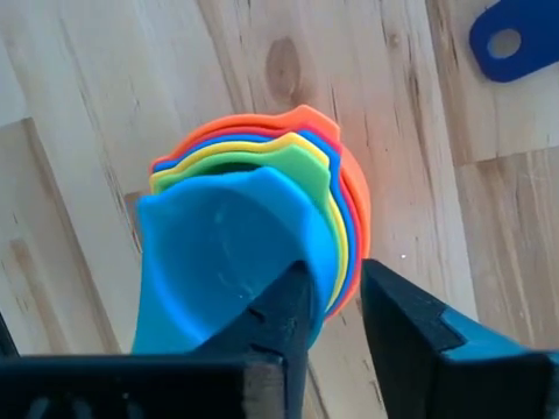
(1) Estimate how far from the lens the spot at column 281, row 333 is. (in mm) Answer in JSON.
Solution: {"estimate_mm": 63}
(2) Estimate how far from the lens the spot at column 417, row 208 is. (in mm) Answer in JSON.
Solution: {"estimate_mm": 172}
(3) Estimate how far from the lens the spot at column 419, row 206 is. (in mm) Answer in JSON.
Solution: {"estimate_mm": 172}
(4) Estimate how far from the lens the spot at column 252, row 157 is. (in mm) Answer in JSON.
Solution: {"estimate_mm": 119}
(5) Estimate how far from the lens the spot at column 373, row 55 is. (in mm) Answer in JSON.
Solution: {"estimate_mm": 162}
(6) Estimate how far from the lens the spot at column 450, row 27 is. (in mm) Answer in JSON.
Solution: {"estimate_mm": 150}
